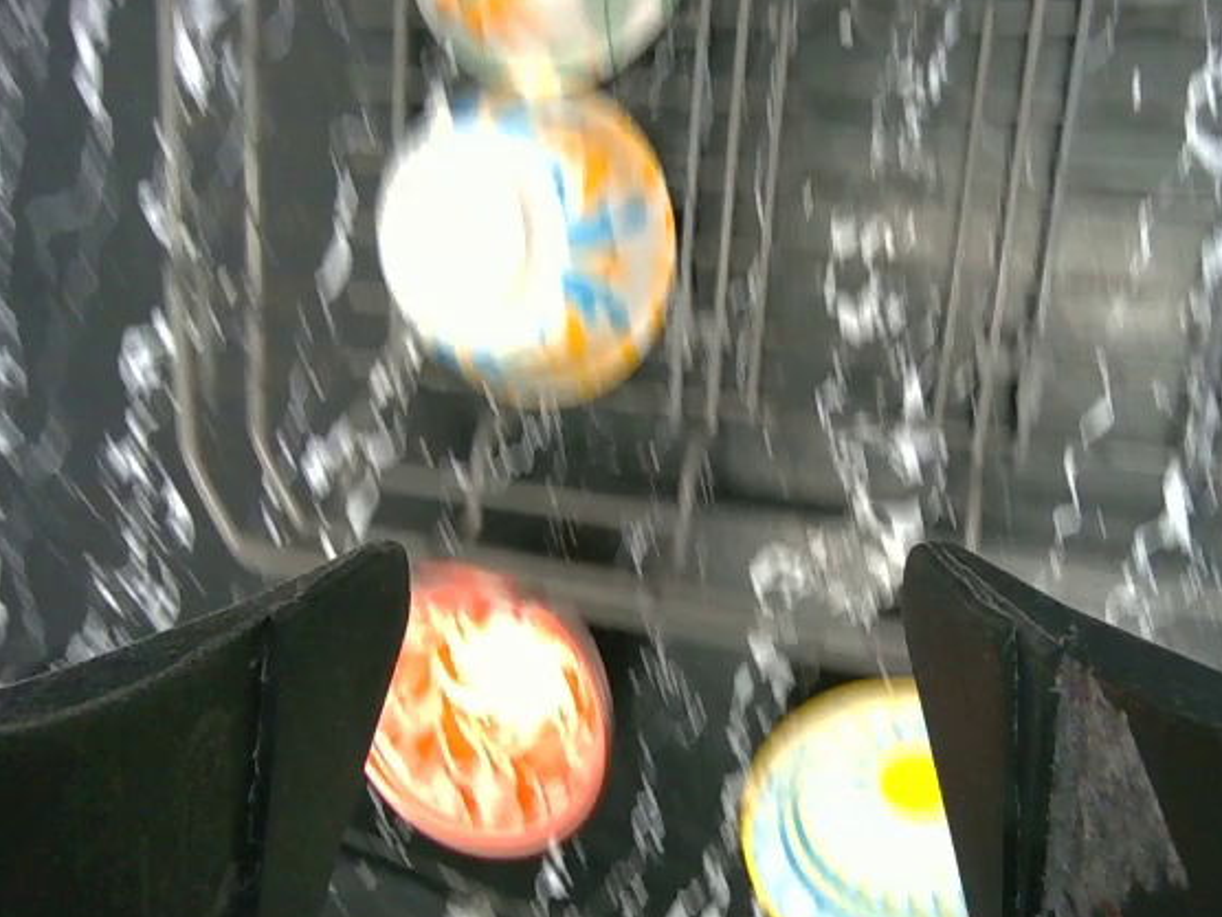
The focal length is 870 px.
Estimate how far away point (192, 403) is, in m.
0.410
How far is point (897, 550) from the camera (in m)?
0.341
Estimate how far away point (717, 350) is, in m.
0.342
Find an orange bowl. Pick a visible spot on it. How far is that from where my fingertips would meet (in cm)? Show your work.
Where the fingertips would meet: at (655, 556), depth ≈ 14.9 cm
Orange bowl: at (493, 737), depth ≈ 37.3 cm
Ahead = object depth - fingertip depth = 37.3 - 14.9 = 22.4 cm
Right of the fingertips ≈ -8.3 cm
Down from the fingertips ≈ 10.4 cm
Straight-line distance = sqrt(ahead^2 + right^2 + down^2) = sqrt(22.4^2 + (-8.3)^2 + 10.4^2) = 26.1 cm
